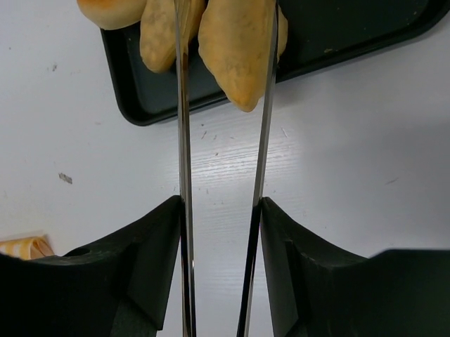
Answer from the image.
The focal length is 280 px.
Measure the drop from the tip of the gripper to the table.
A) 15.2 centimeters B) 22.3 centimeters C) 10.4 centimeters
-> A
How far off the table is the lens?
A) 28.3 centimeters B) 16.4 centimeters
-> A
